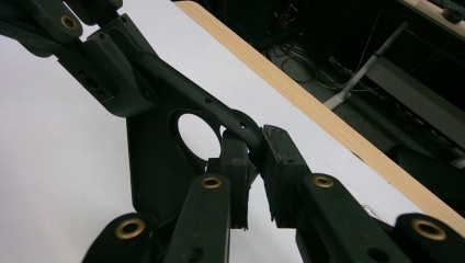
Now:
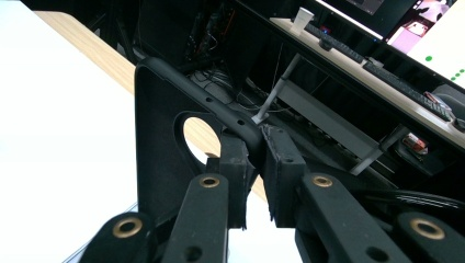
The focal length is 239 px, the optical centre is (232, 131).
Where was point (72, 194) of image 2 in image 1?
[261, 192]
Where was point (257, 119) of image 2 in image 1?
[338, 99]
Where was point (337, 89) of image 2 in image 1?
[444, 67]
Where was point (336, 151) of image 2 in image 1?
[428, 139]
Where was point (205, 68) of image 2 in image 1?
[283, 42]
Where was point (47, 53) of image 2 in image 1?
[198, 46]
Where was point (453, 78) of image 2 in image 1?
out of view
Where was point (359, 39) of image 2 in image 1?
out of view
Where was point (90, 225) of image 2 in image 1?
hidden
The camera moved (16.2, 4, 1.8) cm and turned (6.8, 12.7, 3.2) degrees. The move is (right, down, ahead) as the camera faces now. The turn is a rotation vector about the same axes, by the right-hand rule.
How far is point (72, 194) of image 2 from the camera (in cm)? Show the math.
In image 1: (261, 192)
Lens distortion: small
With the camera's turn undone = (261, 192) rotated by (-6.8, -12.7, -3.2) degrees = (212, 223)
Shift in x = 212 − 72 = 140 px
Pixels from centre = 212 − 232 = -20 px
Depth = (focal length × move right − pixels from centre × move ahead) ÷ shift = (239 × 16.2 − (-20) × 1.8) ÷ 140 = (3871.8 − (-36)) ÷ 140 = 3907.8 ÷ 140 = 27.9 cm
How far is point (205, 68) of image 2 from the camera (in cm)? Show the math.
In image 1: (283, 42)
Lens distortion: small
With the camera's turn undone = (283, 42) rotated by (-6.8, -12.7, -3.2) degrees = (224, 73)
Shift in x = 224 − 205 = 19 px
Pixels from centre = 224 − 232 = -8 px
Depth = (focal length × move right − pixels from centre × move ahead) ÷ shift = (239 × 16.2 − (-8) × 1.8) ÷ 19 = (3871.8 − (-14.4)) ÷ 19 = 3886.2 ÷ 19 = 204.5 cm
